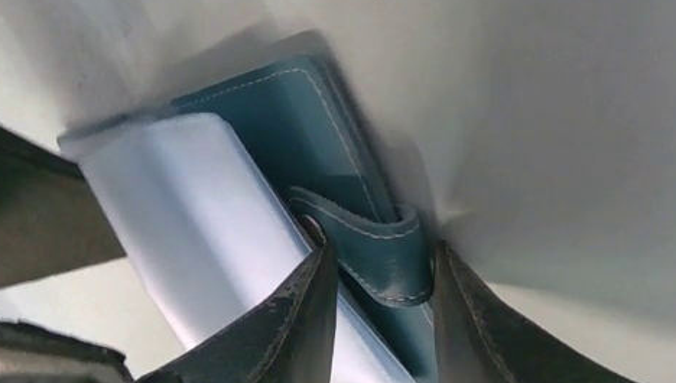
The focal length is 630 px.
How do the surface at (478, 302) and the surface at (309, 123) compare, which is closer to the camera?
the surface at (478, 302)
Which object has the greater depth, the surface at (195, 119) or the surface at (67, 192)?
the surface at (67, 192)
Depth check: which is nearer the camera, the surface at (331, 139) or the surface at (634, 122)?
the surface at (634, 122)
